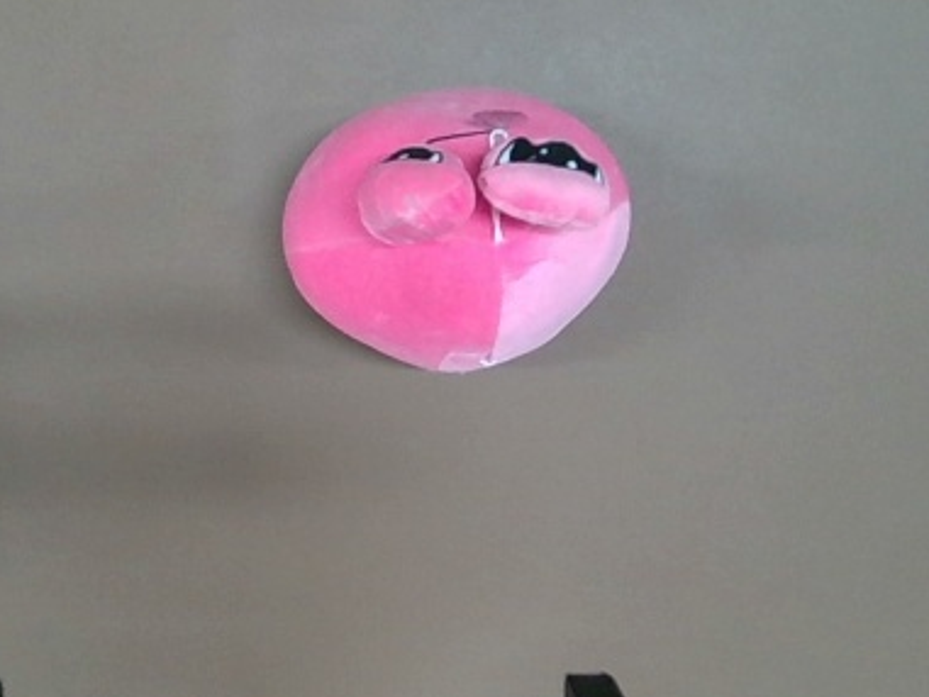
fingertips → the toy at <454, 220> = 0.29 m.
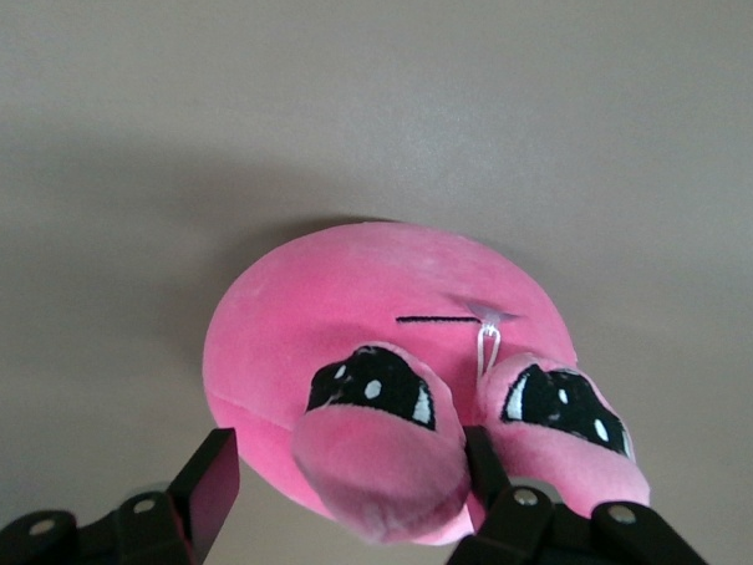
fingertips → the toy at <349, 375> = 0.03 m.
